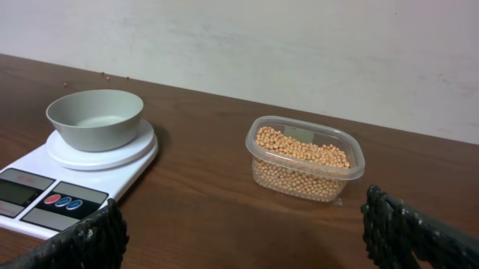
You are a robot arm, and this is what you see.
Operator: Would a gripper starting at the left edge of the image have less or more risk of hitting the scale near (x=58, y=183) than one at the right edge?
Robot: more
Operator: If this photo were flipped left to right, which half would the part of the scale near (x=58, y=183) appear in, right or left?
Robot: right
